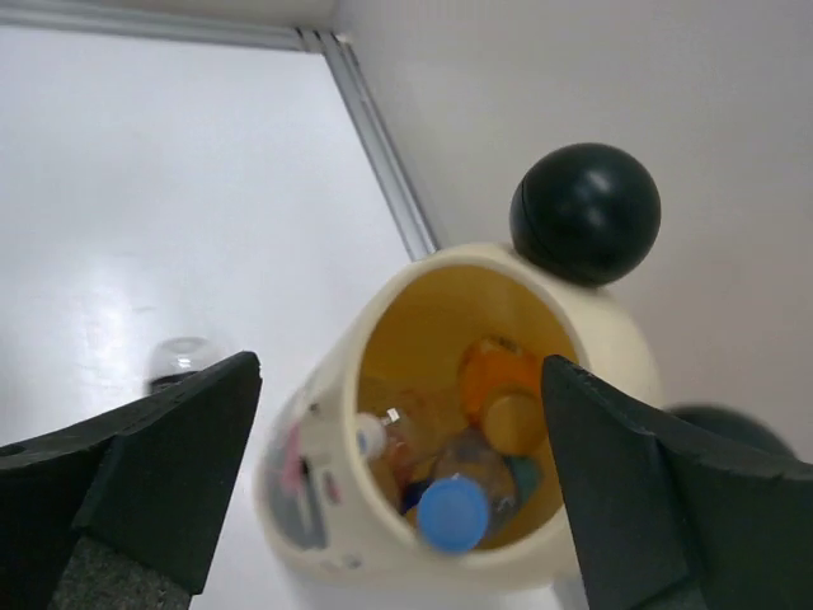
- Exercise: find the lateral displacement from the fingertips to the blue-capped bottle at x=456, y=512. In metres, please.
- 0.024 metres to the right, roughly.
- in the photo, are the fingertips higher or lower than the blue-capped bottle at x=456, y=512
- In the photo, the fingertips appear higher than the blue-capped bottle at x=456, y=512.
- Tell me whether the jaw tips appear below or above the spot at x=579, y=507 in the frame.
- The jaw tips appear above the spot at x=579, y=507 in the frame.
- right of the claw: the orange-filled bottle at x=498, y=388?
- yes
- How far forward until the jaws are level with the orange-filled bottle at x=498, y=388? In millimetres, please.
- 79 millimetres in the pointing direction.
